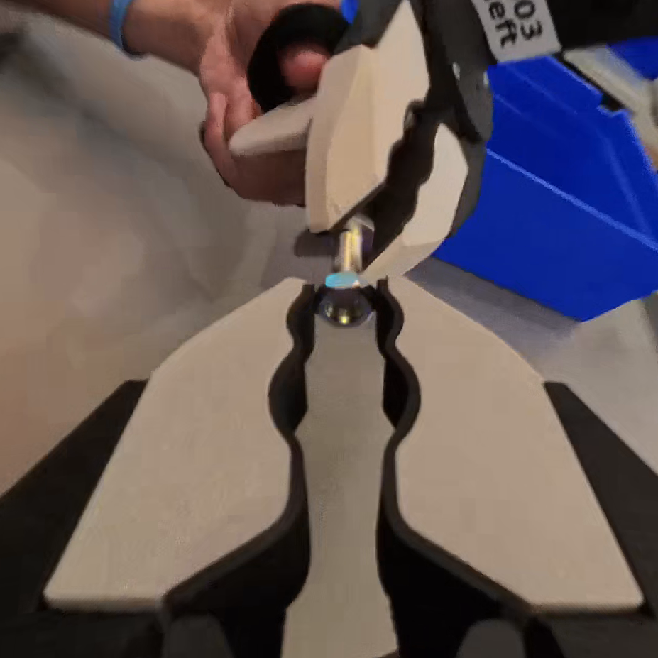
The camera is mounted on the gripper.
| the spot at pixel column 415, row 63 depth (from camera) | 0.185 meters. |
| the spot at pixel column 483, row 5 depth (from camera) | 0.232 meters. |
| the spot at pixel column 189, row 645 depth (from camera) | 0.059 meters. |
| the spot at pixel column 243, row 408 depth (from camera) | 0.089 meters. |
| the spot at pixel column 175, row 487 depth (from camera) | 0.076 meters. |
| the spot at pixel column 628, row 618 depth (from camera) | 0.061 meters. |
